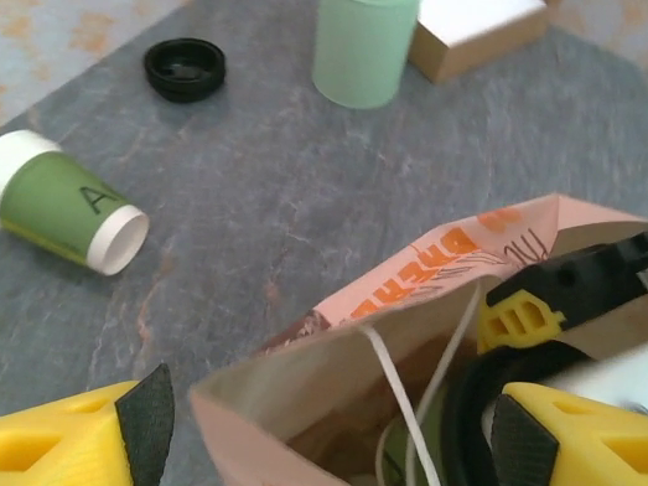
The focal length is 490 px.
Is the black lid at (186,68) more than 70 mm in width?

Yes.

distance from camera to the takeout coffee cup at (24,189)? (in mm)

388 mm from the camera.

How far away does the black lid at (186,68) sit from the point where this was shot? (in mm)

It's 560 mm away.

